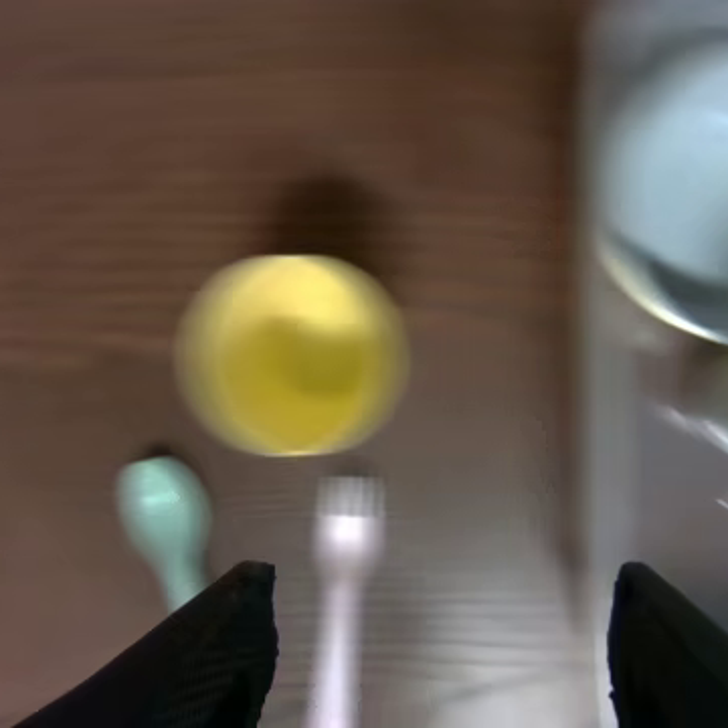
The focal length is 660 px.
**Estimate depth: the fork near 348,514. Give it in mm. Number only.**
341

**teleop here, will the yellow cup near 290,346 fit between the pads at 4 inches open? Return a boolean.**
True

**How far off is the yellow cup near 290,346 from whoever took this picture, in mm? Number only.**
269

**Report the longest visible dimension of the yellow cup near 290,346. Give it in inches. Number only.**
4.7

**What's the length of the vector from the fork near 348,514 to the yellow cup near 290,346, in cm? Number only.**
11.3

